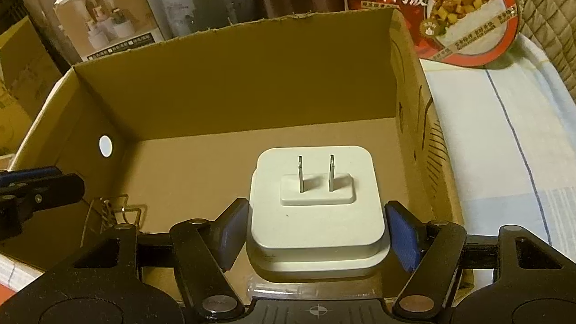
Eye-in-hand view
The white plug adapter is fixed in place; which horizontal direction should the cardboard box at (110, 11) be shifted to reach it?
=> right
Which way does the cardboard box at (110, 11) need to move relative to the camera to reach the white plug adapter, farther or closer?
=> closer
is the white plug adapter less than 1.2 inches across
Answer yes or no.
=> no
